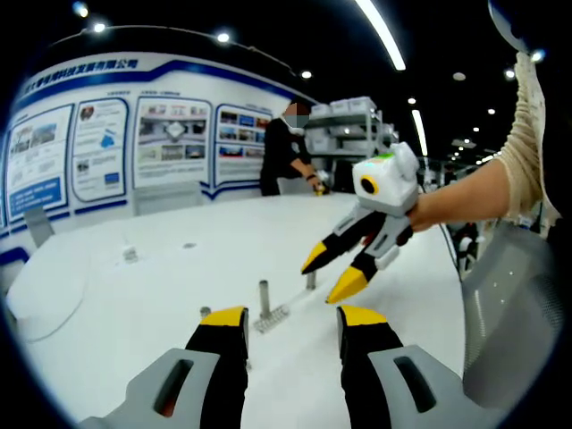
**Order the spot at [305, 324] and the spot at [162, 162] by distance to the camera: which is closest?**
spot at [305, 324]

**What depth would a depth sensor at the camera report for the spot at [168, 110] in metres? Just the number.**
1.52

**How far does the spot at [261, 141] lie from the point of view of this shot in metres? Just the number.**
2.57

